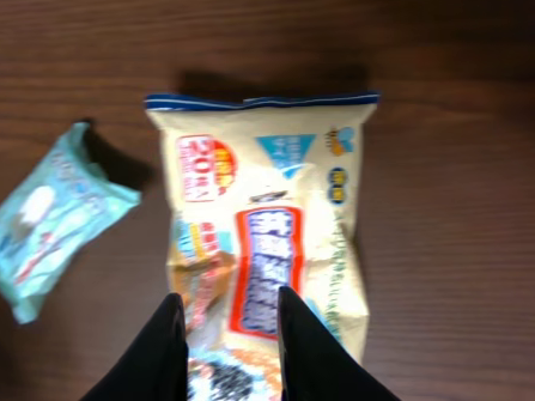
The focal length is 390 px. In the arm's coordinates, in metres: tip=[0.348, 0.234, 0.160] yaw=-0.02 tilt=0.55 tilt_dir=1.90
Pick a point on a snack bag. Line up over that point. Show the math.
Snack bag: pixel (262, 156)
Spot straight below the gripper: (267, 263)
Gap right in the image ~ -0.001 m
Gap up in the image ~ 0.059 m
Image right, in the arm's axes = (cos(yaw), sin(yaw)) = (cos(-0.02), sin(-0.02)) = (1.000, -0.020)
Image up, in the arm's axes = (-sin(yaw), cos(yaw)) = (0.020, 1.000)
Move = gap right * image right + gap up * image up = -0.001 * (1.000, -0.020) + 0.059 * (0.020, 1.000) = (0.000, 0.059) m
New position = tip + move = (0.348, 0.234) + (0.000, 0.059) = (0.348, 0.293) m
Length of the move = sqrt(0.000**2 + 0.059**2) = 0.059 m
Lined up to begin with (within 0.02 m)? 0.059 >= 0.02, so no
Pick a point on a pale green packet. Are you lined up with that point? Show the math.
Pale green packet: pixel (65, 204)
Spot straight below the gripper: (267, 263)
Gap right in the image ~ -0.132 m
Gap up in the image ~ 0.033 m
Image right, in the arm's axes = (cos(yaw), sin(yaw)) = (cos(-0.02), sin(-0.02)) = (1.000, -0.020)
Image up, in the arm's axes = (-sin(yaw), cos(yaw)) = (0.020, 1.000)
Move = gap right * image right + gap up * image up = -0.132 * (1.000, -0.020) + 0.033 * (0.020, 1.000) = (-0.131, 0.036) m
New position = tip + move = (0.348, 0.234) + (-0.131, 0.036) = (0.217, 0.270) m
Length of the move = sqrt((-0.131)**2 + 0.036**2) = 0.136 m
Lined up (within 0.02 m)? 0.136 >= 0.02, so no
